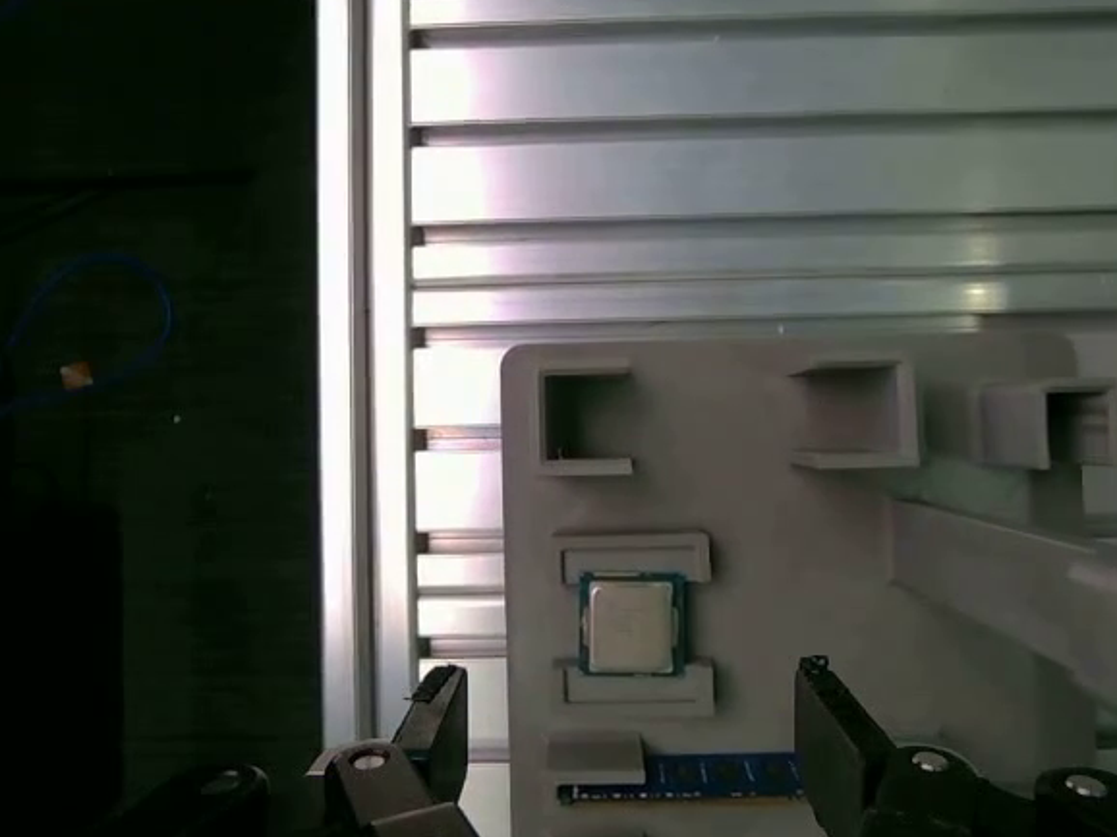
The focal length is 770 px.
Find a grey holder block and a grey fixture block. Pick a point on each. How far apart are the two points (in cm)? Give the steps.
Grey holder block: pixel (584, 551), depth ≈ 27.8 cm
Grey fixture block: pixel (629, 696), depth ≈ 27.5 cm
Gap across the image ≈ 5.4 cm
Depth gap = 27.8 - 27.5 = 0.3 cm
Total distance = √(gap across the image² + depth gap²) = √(5.4² + 0.3²) = 5.4 cm
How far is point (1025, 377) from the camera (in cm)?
28.8
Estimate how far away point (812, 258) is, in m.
0.30
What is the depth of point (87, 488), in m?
1.16
